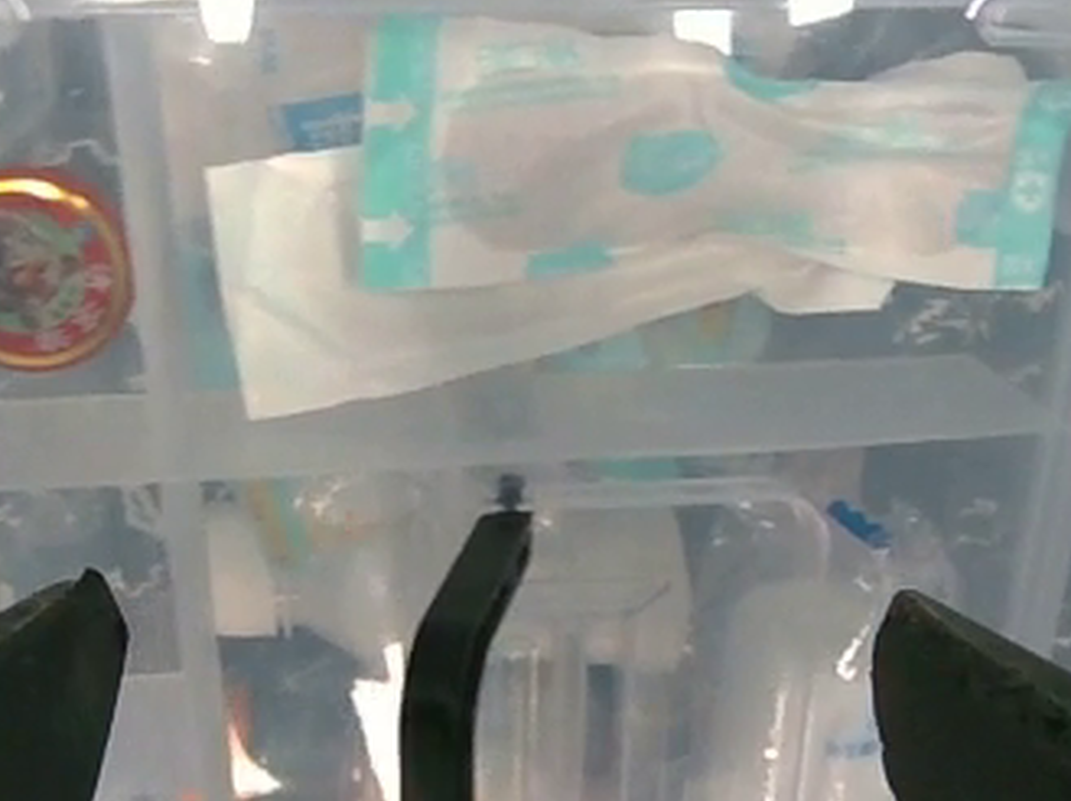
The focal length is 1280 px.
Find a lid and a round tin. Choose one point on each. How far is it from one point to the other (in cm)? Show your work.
Lid: pixel (1017, 86), depth ≈ 15.1 cm
Round tin: pixel (24, 271), depth ≈ 15.0 cm
Gap in the image plane ≈ 12.0 cm
Depth gap = 15.1 − 15.0 = 0.1 cm
Straight-line distance = √(gap in the image plane² + depth gap²) = √(12.0² + 0.1²) = 12.0 cm
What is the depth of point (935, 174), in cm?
15.8
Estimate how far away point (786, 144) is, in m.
0.154
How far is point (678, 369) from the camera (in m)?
0.163
